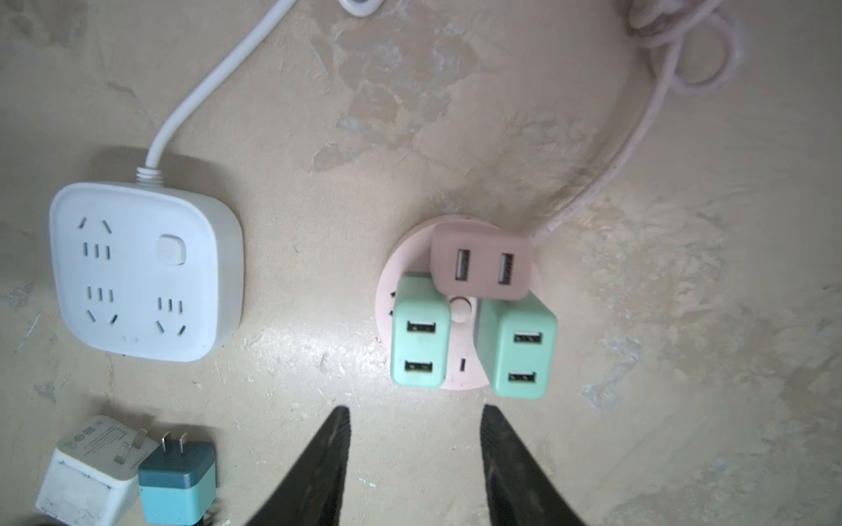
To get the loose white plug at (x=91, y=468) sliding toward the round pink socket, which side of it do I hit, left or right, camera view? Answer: left
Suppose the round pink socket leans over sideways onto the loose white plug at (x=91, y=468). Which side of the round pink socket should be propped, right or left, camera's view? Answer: left
